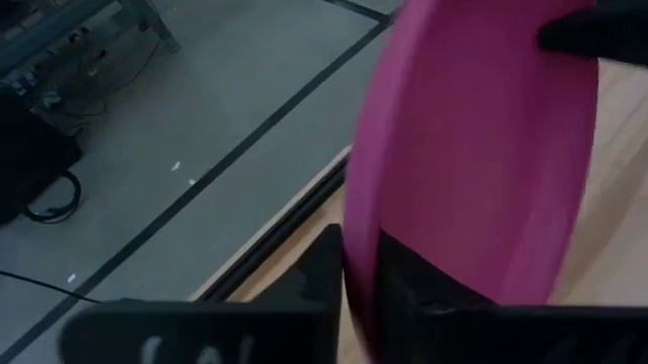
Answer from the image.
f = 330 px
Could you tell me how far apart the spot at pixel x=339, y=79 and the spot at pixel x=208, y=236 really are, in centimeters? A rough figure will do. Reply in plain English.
110 cm
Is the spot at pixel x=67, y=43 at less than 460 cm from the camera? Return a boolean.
true
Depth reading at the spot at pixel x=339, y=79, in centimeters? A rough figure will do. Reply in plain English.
Close to 187 cm.
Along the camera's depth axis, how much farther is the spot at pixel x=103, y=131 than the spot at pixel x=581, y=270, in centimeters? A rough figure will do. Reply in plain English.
It's 181 cm deeper.
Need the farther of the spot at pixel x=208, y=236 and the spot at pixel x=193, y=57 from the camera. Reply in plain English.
It would be the spot at pixel x=193, y=57.
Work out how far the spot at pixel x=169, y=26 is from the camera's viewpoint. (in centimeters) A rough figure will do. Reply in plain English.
About 269 cm.
